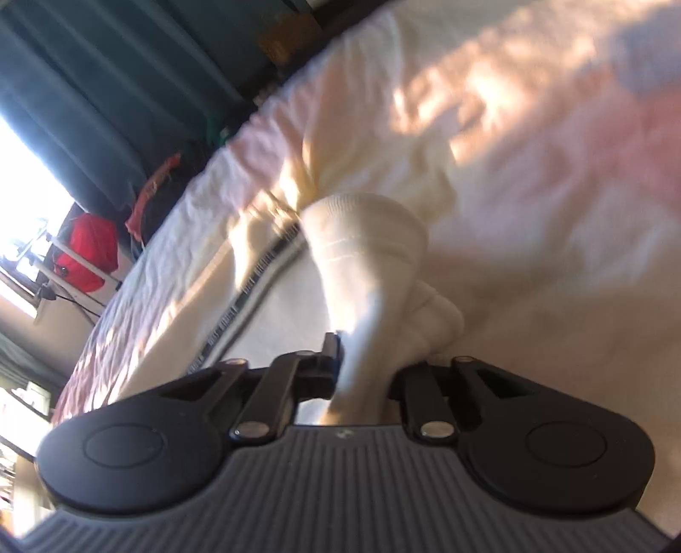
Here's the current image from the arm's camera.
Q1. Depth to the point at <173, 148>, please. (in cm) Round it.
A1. 129

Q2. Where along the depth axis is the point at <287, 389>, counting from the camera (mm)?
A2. 74

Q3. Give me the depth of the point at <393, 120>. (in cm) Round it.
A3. 30

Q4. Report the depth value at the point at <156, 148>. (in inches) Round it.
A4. 49

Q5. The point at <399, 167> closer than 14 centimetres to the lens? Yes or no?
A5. No.

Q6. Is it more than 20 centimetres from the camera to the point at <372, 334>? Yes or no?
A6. No.

